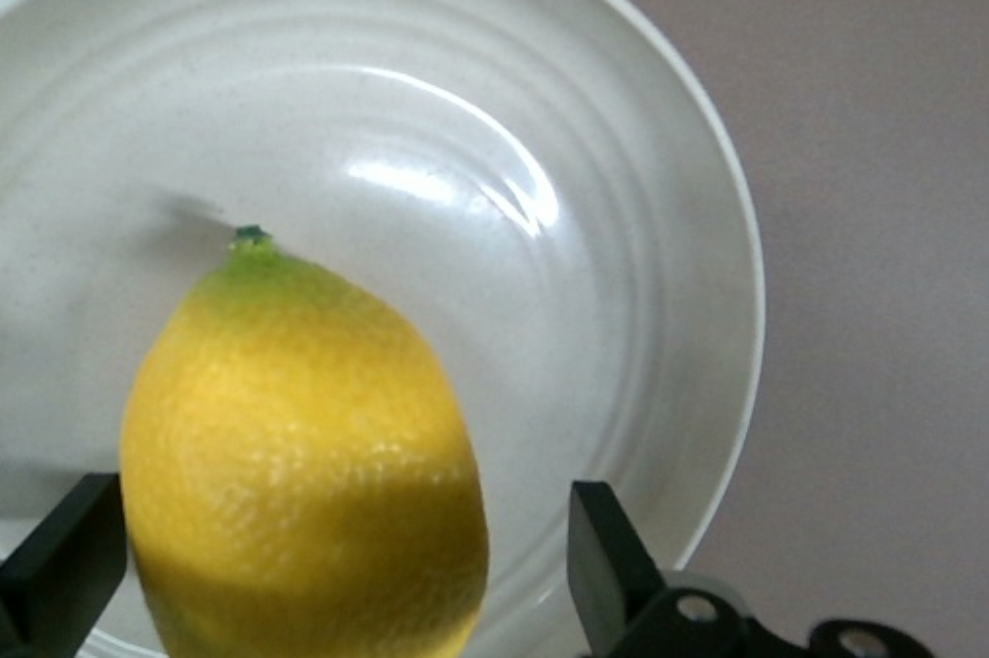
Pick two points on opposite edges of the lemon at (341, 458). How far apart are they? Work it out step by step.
Actual span: about 5.7 cm
Edges: (121, 458), (474, 458)
Apparent span = 474 - 121 = 353 px
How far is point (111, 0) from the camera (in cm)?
12.4
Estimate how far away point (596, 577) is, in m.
0.130
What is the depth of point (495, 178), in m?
0.168
